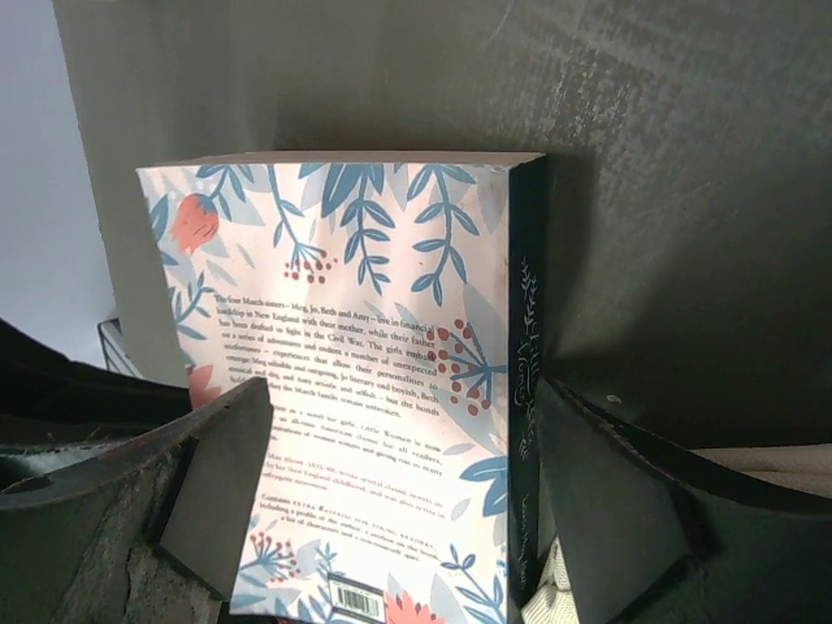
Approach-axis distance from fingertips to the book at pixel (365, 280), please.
2.2 centimeters

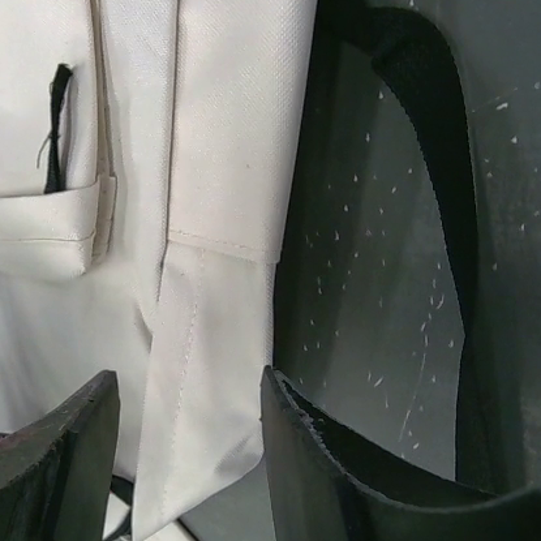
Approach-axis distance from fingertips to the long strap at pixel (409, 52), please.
9.8 centimeters

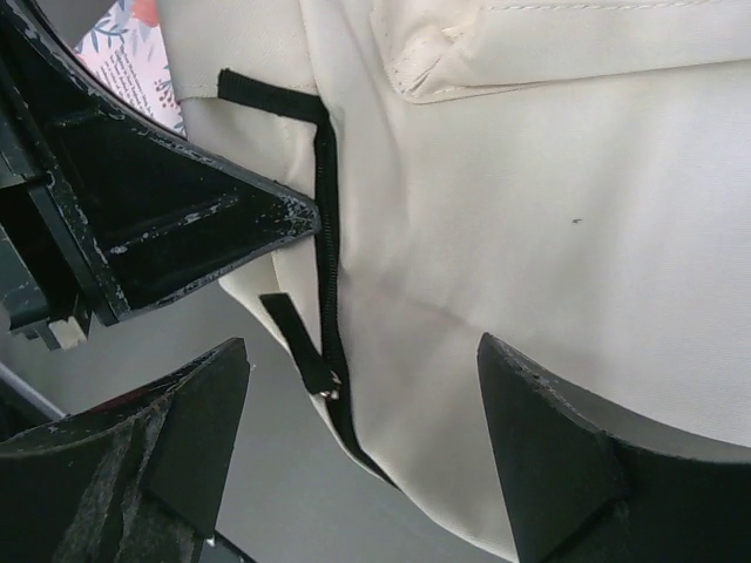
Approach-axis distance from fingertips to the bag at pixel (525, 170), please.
6.4 centimeters

